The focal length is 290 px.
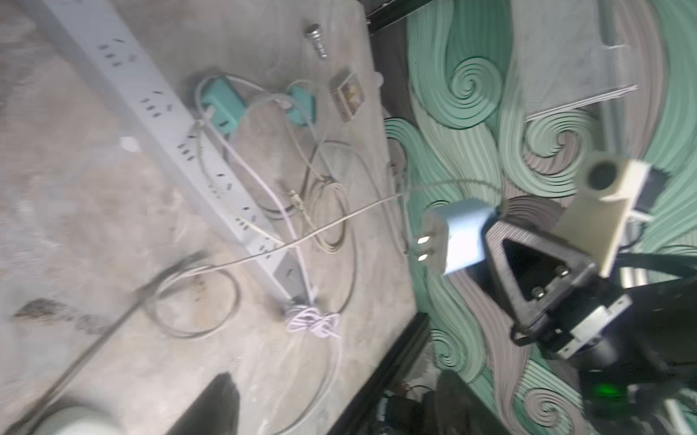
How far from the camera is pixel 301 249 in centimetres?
42.2

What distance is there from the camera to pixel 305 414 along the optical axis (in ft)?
1.291

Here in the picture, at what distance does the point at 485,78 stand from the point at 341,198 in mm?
425

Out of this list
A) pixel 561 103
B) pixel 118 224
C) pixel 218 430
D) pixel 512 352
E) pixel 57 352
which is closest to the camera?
pixel 218 430

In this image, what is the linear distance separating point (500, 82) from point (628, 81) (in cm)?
20.2

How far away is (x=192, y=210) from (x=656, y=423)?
17.95 inches

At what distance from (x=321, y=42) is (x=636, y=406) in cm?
57.7

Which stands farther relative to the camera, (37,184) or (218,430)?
(37,184)

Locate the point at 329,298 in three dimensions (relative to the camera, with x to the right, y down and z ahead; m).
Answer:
(-0.031, 0.120, 0.463)

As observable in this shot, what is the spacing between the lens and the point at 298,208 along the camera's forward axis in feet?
1.381

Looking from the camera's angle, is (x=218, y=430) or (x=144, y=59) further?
(x=144, y=59)

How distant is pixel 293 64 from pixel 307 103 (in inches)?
2.71

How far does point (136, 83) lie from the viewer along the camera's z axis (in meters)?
0.239

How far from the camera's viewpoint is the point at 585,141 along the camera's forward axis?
1.924ft

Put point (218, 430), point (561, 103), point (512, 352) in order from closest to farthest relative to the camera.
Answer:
point (218, 430) → point (561, 103) → point (512, 352)

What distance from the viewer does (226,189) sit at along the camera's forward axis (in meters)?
0.301

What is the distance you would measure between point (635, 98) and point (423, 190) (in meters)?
0.404

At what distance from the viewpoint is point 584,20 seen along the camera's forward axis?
0.509 meters

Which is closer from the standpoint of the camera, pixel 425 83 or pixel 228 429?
pixel 228 429

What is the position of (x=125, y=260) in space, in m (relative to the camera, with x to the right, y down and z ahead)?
(-0.193, 0.034, 0.245)

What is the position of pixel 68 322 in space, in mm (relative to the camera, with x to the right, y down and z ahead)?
(-211, 74, 211)

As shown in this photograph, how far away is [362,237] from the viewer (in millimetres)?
563

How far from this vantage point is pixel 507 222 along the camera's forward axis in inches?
8.35
